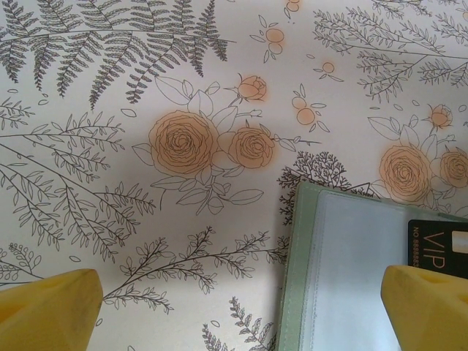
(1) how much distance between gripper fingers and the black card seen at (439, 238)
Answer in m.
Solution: 0.131
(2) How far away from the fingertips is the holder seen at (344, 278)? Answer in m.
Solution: 0.099
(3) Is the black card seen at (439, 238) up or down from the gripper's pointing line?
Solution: down
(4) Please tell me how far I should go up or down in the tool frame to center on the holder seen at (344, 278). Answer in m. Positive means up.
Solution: -0.055
